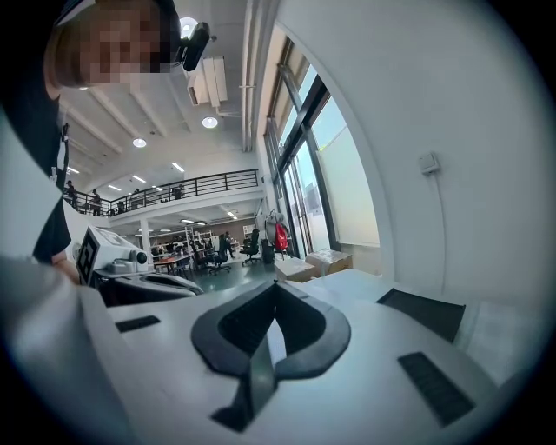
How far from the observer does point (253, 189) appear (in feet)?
16.46

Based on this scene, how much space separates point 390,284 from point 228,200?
16.846ft

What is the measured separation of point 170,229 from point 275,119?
6.17 meters

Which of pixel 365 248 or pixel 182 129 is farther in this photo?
pixel 182 129

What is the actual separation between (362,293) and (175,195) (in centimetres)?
628.6

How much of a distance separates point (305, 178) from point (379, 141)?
1712 millimetres

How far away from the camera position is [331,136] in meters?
1.43

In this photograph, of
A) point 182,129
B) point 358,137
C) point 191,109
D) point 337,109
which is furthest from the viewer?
point 182,129

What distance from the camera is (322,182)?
5.819 feet

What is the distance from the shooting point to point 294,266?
125.9 cm

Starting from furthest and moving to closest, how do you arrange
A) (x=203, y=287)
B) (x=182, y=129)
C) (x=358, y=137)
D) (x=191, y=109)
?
1. (x=182, y=129)
2. (x=191, y=109)
3. (x=203, y=287)
4. (x=358, y=137)

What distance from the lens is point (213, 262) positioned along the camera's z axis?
389.1cm

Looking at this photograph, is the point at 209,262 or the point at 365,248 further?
the point at 209,262

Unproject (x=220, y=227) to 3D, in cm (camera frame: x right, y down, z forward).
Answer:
(-244.8, 35.1, 524.8)

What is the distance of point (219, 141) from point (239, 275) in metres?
5.08

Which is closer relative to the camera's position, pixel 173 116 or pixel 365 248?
pixel 365 248

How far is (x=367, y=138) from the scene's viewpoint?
655 mm

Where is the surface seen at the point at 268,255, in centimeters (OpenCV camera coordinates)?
(-28.9, 113.1, 390.9)

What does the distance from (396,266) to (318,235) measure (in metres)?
1.59

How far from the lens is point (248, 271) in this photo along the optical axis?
3.60 m

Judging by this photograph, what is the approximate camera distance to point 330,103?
124.9 centimetres

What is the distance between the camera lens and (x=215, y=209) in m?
5.15

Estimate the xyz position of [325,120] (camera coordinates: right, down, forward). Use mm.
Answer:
(621, -1305, 1441)
